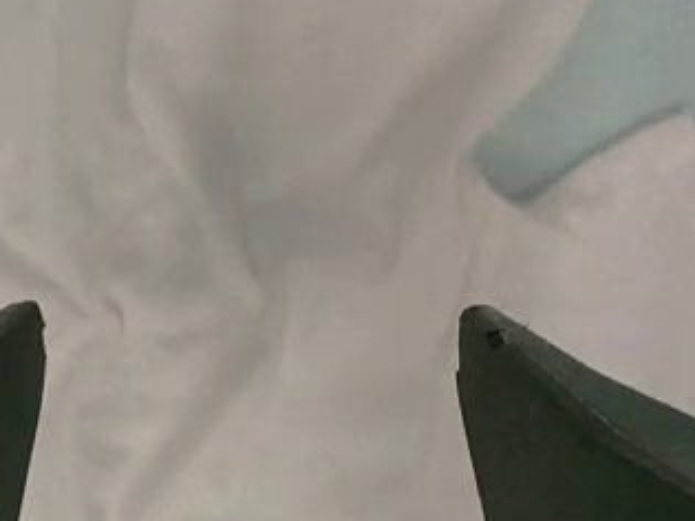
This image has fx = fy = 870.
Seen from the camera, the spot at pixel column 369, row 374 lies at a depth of 32.8 cm.
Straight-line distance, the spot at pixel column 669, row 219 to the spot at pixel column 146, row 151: 19.6 cm.
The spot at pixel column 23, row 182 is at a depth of 31.4 cm.
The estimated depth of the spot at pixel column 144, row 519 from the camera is 32.6 cm.
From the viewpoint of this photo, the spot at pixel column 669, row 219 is 33.1 cm away.
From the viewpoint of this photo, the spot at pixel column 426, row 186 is 32.3 cm away.
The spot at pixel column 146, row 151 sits 31.8 cm from the camera.
